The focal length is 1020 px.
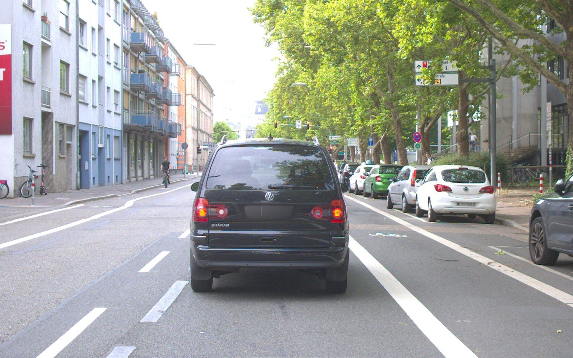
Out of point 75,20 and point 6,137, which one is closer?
point 6,137

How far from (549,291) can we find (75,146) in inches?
1466

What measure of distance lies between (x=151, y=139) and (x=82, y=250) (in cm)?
6065

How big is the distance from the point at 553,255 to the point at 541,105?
58962mm

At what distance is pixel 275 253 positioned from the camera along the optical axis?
10.3m

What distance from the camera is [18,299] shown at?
35.8 ft

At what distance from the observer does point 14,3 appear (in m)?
37.5

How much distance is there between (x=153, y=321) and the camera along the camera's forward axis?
31.0 feet

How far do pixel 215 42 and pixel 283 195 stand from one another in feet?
169

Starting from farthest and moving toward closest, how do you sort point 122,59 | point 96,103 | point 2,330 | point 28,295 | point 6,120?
point 122,59 → point 96,103 → point 6,120 → point 28,295 → point 2,330

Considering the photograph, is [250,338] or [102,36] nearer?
[250,338]

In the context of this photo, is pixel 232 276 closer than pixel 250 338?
No

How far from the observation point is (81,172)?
163ft

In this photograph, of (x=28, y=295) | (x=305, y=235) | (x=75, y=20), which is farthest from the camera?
(x=75, y=20)

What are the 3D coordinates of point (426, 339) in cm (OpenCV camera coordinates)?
(121, 138, 869)

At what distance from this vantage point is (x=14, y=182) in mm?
37262

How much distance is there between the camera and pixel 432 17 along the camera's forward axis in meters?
39.5

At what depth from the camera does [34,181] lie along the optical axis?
3813 cm

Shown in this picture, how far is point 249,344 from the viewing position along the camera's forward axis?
8453mm

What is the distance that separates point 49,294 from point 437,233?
11937mm

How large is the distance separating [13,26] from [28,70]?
175cm

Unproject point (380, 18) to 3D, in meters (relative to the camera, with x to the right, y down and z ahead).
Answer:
(3.94, -6.41, 42.03)

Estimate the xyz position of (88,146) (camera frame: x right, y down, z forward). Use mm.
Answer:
(-9551, -1391, 49707)
